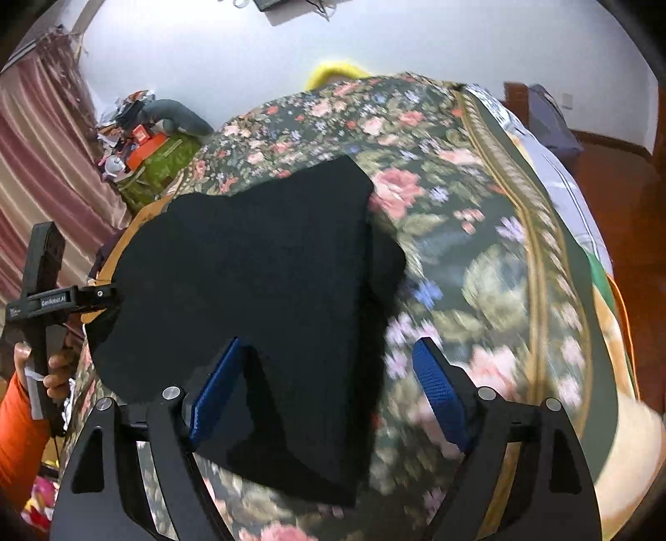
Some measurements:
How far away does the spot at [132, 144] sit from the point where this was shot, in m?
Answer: 1.143 m
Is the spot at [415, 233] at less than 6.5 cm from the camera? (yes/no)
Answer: No
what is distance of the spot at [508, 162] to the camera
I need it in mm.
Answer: 204 mm
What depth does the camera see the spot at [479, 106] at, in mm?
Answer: 323 mm
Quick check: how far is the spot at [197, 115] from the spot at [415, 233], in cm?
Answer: 167.8 cm
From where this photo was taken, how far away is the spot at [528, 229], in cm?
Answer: 11.8 cm
